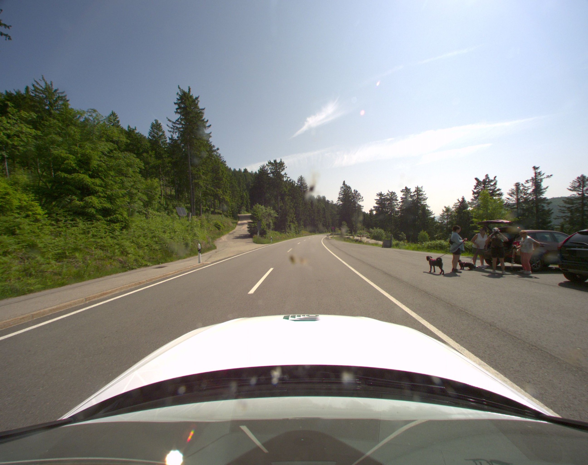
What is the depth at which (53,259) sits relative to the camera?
7675 mm

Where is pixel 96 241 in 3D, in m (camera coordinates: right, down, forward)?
(-9.77, 0.52, 10.69)

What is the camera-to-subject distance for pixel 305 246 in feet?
81.4

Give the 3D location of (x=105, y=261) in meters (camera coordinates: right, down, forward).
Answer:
(-8.26, 1.29, 9.41)

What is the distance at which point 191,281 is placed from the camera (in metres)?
7.29

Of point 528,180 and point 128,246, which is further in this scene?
point 528,180

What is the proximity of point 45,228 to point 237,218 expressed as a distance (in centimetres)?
6982

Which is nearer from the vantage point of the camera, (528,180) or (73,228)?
(73,228)

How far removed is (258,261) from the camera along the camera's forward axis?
1194 cm

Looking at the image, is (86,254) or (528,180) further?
(528,180)

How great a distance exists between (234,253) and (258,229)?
52.2ft

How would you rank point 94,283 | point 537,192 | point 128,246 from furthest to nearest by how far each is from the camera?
point 537,192 > point 128,246 > point 94,283

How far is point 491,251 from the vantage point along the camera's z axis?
8219 millimetres

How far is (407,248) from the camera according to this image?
2196cm

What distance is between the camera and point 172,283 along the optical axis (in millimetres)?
7091

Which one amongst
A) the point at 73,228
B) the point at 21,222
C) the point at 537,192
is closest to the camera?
the point at 21,222

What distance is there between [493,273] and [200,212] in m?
53.8

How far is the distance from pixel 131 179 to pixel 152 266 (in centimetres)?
605

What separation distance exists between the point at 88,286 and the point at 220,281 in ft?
12.9

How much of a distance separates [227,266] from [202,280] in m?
3.30

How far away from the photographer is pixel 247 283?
6634 millimetres

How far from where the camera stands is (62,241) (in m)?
8.64

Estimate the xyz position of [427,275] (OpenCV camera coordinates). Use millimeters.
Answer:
(4448, 1496, 7593)
